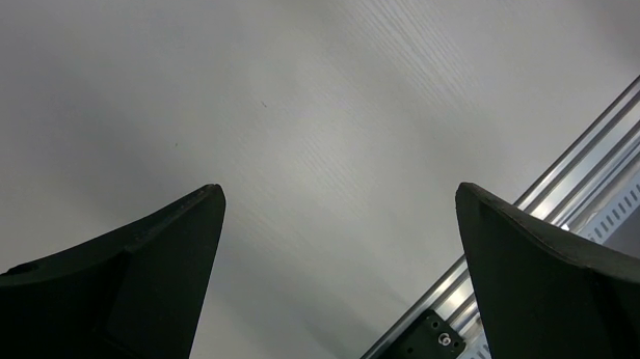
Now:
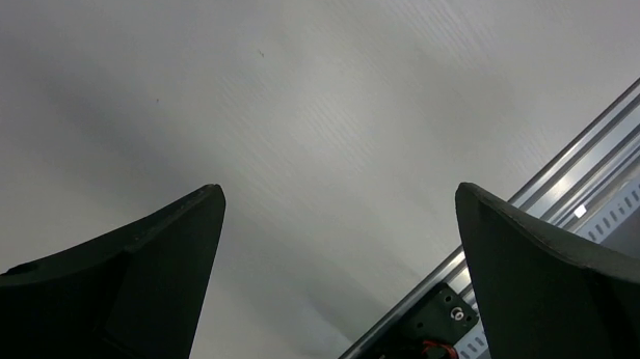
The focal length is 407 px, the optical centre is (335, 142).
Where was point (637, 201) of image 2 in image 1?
[618, 219]
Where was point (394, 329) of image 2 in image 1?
[388, 354]
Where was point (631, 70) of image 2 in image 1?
[595, 101]
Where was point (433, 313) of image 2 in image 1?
[422, 339]
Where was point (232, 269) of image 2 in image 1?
[232, 293]
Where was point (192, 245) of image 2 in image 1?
on the gripper
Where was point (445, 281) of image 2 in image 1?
[432, 308]
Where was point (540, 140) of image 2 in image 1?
[517, 167]
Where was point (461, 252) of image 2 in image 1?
[450, 276]
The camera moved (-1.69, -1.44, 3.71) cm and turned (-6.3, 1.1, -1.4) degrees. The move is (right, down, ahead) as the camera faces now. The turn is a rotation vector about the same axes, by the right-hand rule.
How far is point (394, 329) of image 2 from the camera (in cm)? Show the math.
Same point in image 1: (388, 354)
Lens distortion: small
Without the rotation = (388, 354) rotated by (6.3, -1.1, 1.4) degrees = (373, 301)
Parallax in y = 301 - 329 = -28 px
Pixels from centre = 301 - 142 = 159 px
Depth = (focal length * move down - pixels from centre * move ahead) / parallax = (407 * (-1.44) - 159 * 3.71) / (-28) = (-586.08 - 589.89) / (-28) = -1175.97 / (-28) = 42.0 cm
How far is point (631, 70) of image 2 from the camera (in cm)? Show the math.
Same point in image 1: (595, 101)
Lens distortion: small
Without the rotation = (595, 101) rotated by (6.3, -1.1, 1.4) degrees = (590, 62)
Parallax in x = 590 - 631 = -41 px
Pixels from centre = 590 - 335 = 255 px
Depth = (focal length * move right - pixels from centre * move ahead) / parallax = (407 * (-1.69) - 255 * 3.71) / (-41) = (-687.83 - 946.05) / (-41) = -1633.88 / (-41) = 39.9 cm
